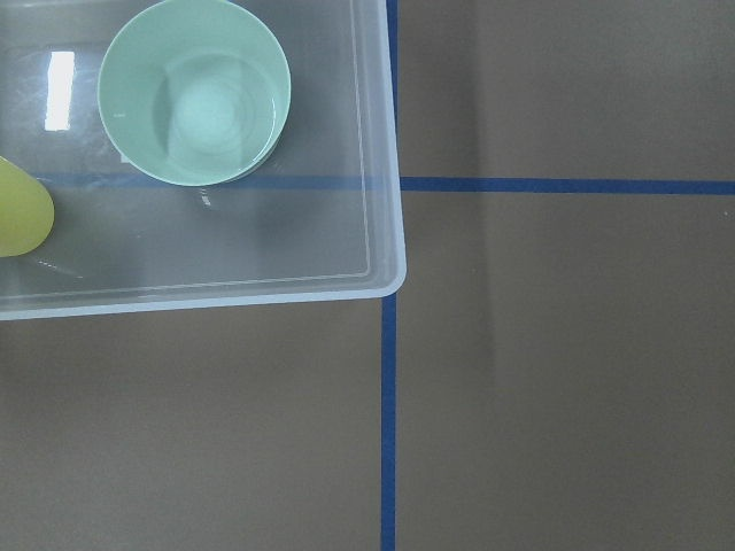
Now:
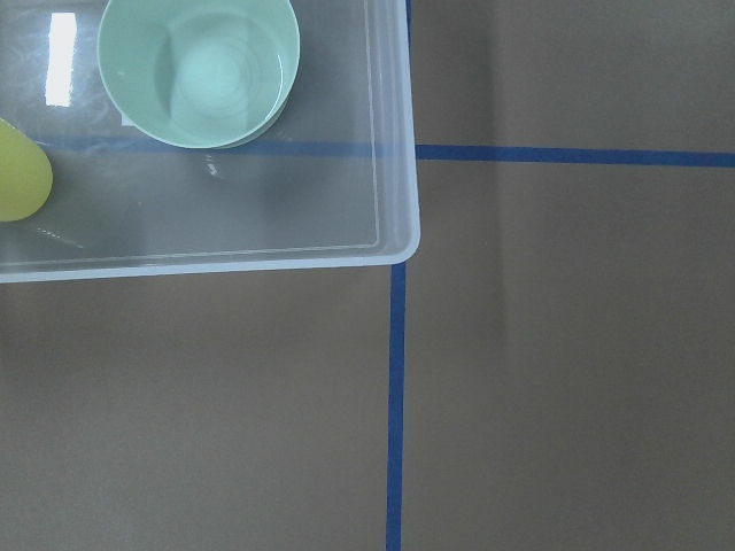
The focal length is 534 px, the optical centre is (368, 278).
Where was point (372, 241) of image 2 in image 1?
[363, 270]
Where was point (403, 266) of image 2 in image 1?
[393, 296]
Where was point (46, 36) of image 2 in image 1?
[47, 76]
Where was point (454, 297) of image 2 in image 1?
[443, 323]
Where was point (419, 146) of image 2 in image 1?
[405, 178]
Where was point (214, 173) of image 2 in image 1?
[210, 205]
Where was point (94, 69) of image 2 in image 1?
[94, 109]
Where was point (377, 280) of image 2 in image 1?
[368, 309]
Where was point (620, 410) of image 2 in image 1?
[607, 431]
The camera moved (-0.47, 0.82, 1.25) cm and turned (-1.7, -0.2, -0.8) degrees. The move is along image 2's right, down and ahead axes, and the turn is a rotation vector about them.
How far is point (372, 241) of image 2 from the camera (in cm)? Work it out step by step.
Same point in image 1: (363, 270)
Lens distortion: small
With the camera's turn undone = (363, 270) rotated by (1.7, 0.2, 0.8) degrees = (365, 254)
Shift in y = 254 - 241 = 13 px
Pixels from centre = 254 - 278 = -24 px
Depth = (focal length × move down - pixels from centre × move ahead) / shift = (534 × 0.82 - (-24) × 1.25) / 13 = (437.88 - (-30)) / 13 = 467.88 / 13 = 36.0 cm
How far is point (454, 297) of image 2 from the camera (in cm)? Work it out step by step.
Same point in image 1: (443, 323)
Lens distortion: small
With the camera's turn undone = (443, 323) rotated by (1.7, 0.2, 0.8) degrees = (444, 308)
Shift in y = 308 - 297 = 11 px
Pixels from centre = 308 - 278 = 30 px
Depth = (focal length × move down - pixels from centre × move ahead) / shift = (534 × 0.82 - 30 × 1.25) / 11 = (437.88 - 37.5) / 11 = 400.38 / 11 = 36.4 cm
